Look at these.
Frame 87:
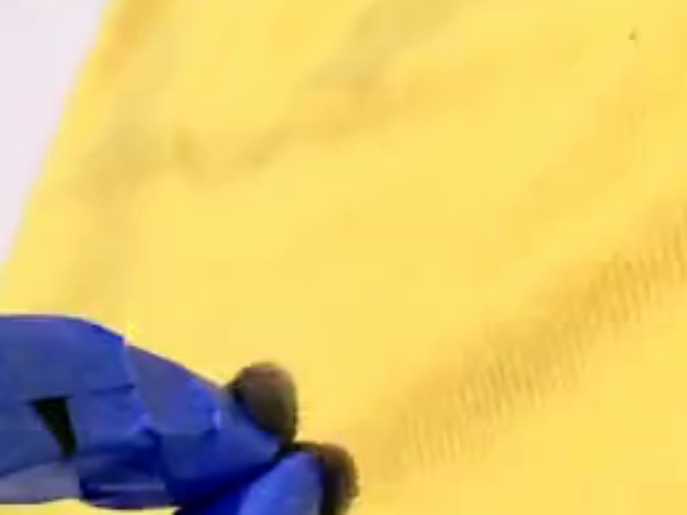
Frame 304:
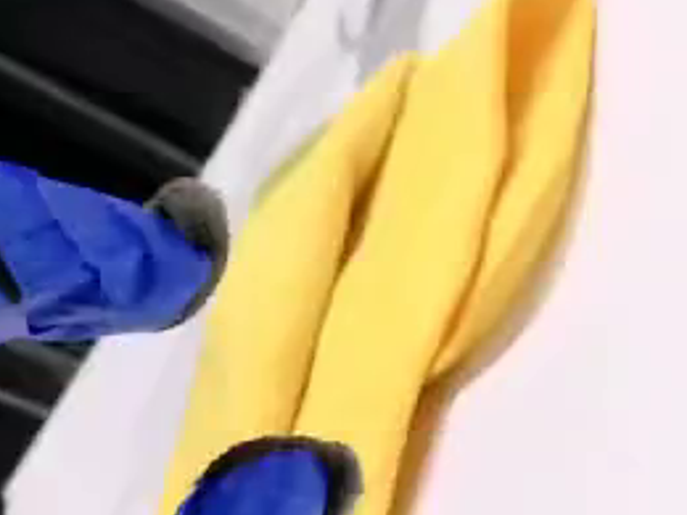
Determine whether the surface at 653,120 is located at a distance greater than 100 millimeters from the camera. Yes.
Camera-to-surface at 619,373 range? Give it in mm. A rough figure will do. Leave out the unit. 226
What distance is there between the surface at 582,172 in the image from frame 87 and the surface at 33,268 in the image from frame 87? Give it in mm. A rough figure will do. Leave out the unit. 185
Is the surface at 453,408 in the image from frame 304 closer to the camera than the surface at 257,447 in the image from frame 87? No.
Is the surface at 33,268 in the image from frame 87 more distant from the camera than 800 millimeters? No.
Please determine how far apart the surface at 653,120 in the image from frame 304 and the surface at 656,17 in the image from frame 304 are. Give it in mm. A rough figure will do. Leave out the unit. 38
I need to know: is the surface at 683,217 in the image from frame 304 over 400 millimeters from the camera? No.
